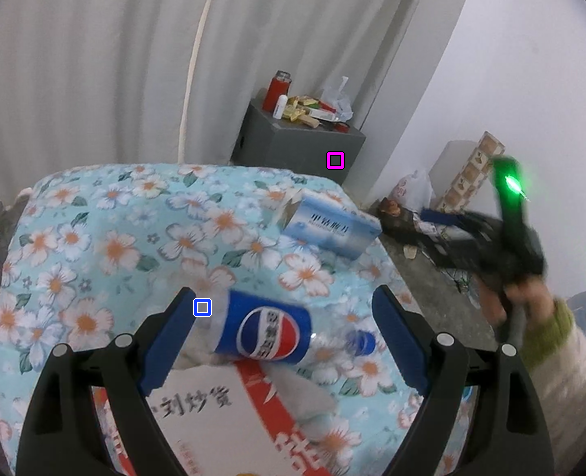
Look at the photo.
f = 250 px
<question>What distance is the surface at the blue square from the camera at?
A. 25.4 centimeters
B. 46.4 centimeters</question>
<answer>A</answer>
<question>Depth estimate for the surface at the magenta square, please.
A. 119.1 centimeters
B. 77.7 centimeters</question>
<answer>A</answer>
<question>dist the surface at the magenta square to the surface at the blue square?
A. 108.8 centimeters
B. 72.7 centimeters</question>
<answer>A</answer>
